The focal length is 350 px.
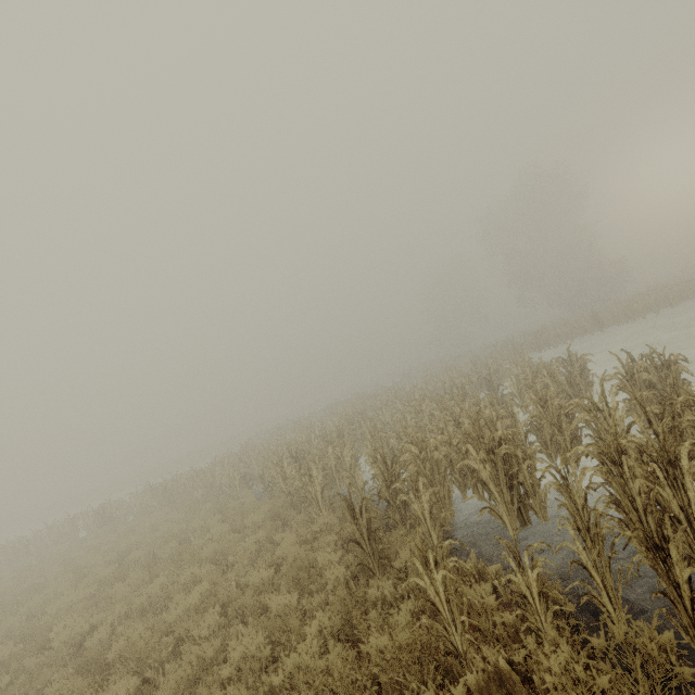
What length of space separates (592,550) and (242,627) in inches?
236

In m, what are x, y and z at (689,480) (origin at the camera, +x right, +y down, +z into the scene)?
(3.63, 1.41, 3.69)

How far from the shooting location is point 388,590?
525 cm

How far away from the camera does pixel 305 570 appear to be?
21.7 feet

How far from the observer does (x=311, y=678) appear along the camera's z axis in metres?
4.16

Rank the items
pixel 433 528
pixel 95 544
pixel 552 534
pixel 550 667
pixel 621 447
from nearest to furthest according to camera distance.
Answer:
pixel 550 667, pixel 621 447, pixel 552 534, pixel 433 528, pixel 95 544

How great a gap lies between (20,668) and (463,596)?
9.17 meters

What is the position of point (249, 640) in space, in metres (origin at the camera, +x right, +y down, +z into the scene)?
(-1.34, 3.98, 4.73)

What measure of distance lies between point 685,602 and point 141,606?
9700mm

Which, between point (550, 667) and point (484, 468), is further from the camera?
point (484, 468)

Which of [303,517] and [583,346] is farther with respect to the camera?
[583,346]

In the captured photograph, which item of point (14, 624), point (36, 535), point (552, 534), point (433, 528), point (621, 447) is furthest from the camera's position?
point (36, 535)

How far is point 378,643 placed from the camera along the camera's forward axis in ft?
13.4

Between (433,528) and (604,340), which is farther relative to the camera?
(604,340)

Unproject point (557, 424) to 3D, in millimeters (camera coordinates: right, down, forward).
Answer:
(4573, 1666, 7562)

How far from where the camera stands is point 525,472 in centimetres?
611

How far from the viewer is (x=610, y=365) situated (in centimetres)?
1591

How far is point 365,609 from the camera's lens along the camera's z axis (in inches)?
217

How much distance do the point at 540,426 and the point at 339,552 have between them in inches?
205

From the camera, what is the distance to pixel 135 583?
369 inches
